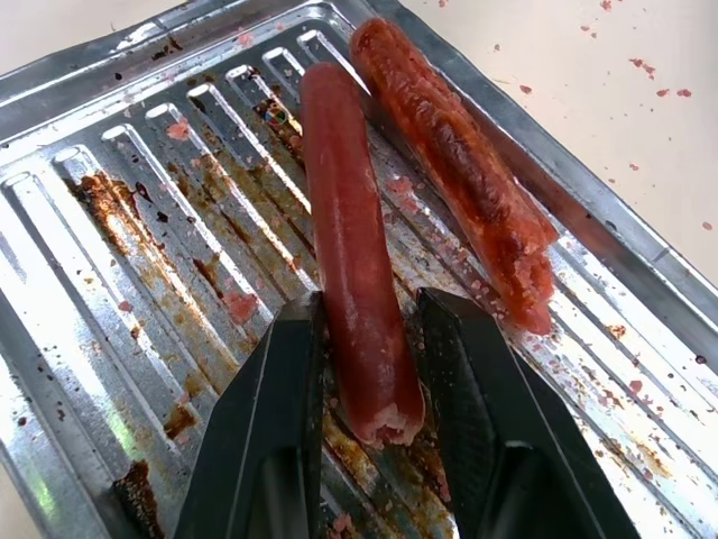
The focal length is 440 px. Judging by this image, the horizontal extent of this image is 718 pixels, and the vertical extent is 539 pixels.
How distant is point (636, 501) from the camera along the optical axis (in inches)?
3.78

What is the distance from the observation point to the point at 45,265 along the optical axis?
0.101 metres

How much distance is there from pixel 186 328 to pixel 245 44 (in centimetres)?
8.6

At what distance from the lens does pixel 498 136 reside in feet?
0.396

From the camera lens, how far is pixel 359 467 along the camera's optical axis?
9.3cm

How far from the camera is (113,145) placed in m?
0.115

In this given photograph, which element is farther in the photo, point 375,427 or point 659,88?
point 659,88

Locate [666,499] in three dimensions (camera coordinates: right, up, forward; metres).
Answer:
(0.070, -0.051, 0.097)

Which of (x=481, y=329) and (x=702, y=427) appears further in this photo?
(x=702, y=427)

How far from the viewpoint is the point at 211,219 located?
11.1cm

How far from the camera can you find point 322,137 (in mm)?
101

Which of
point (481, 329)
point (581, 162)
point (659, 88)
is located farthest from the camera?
point (659, 88)

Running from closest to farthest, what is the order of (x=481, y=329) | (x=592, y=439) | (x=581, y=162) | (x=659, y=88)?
(x=481, y=329)
(x=592, y=439)
(x=581, y=162)
(x=659, y=88)

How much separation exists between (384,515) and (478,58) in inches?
5.27

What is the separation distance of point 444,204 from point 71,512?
4.17 inches

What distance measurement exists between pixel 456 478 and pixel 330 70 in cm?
10.1

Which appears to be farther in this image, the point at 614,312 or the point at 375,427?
the point at 614,312

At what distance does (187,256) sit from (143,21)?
7.5 centimetres

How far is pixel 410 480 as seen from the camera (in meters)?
0.093

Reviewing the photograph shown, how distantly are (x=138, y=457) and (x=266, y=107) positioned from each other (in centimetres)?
9.3

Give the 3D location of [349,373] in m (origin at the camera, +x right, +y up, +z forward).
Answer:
(0.000, -0.020, 0.085)

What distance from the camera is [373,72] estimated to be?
11.8cm

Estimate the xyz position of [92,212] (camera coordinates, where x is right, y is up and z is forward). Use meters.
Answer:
(-0.064, 0.014, 0.108)
